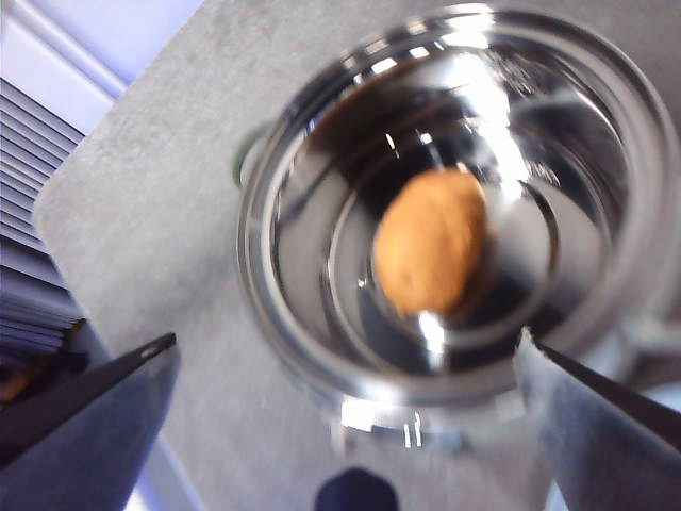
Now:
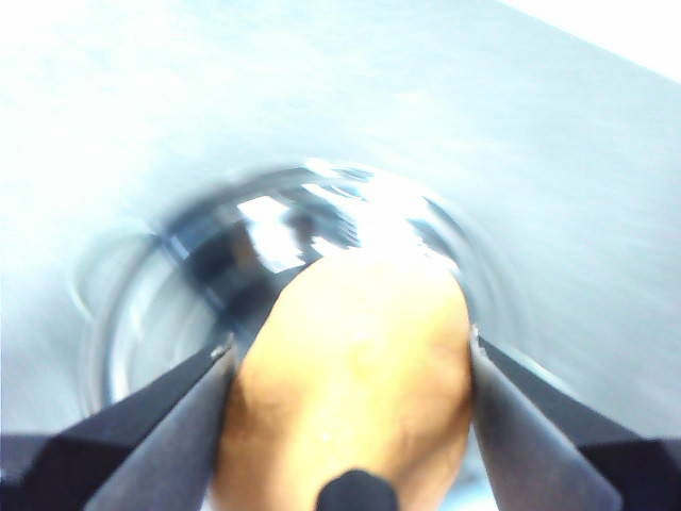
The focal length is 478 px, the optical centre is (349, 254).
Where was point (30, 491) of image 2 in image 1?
on the gripper
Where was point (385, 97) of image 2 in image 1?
out of view
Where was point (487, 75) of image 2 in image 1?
out of view
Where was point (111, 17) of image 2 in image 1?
out of view
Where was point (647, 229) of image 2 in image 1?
out of view
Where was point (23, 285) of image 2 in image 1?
[221, 202]
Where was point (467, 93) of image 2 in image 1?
out of view
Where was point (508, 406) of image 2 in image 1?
on the gripper
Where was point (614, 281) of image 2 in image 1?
out of view
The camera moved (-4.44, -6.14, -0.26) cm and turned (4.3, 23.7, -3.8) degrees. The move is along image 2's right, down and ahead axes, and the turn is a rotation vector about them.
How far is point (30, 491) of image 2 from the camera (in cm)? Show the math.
Same point in image 1: it moves with the camera, so can't triangulate
Depth by eye ≈ 6.2 cm
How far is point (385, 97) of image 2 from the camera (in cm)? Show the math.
Same point in image 1: out of view, so can't triangulate
Depth by eye ≈ 50.7 cm
